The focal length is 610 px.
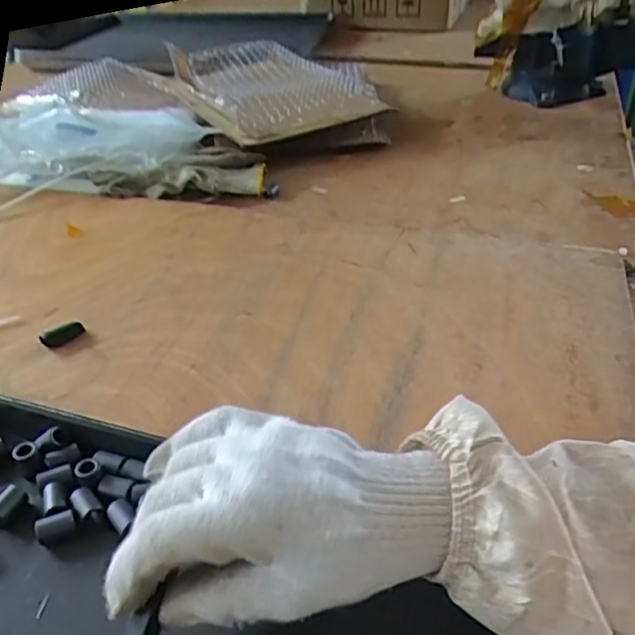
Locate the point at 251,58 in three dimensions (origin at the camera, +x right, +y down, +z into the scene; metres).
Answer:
(-0.116, -0.455, 1.067)

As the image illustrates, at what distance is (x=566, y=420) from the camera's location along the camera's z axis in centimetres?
40.0

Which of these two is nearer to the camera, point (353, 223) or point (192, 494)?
point (192, 494)

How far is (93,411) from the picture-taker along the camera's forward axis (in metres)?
0.43

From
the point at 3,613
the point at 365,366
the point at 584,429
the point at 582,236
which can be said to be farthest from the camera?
the point at 582,236

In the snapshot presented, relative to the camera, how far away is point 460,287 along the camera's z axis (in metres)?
0.53

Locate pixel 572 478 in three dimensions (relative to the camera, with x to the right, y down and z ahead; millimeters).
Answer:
(119, 75, 283)

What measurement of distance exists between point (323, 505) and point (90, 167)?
0.64m

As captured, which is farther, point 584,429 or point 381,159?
point 381,159

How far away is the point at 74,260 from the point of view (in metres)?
0.60

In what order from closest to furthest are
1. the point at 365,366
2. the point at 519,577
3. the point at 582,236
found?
the point at 519,577 → the point at 365,366 → the point at 582,236

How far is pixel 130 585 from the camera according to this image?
249 mm

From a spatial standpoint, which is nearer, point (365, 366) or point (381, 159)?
point (365, 366)

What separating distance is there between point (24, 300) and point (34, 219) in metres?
0.16

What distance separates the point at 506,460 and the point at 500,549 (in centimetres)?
3.6

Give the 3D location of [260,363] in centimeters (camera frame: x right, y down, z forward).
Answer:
(-4.3, 3.5, 45.9)

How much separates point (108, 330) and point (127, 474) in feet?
0.56

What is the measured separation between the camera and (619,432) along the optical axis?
0.39 meters

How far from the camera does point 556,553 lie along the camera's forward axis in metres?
0.24

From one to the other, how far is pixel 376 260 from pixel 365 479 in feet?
1.11

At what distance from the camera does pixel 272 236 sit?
62.4 cm

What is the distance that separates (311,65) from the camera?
1040mm

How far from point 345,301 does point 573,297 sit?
0.19 metres
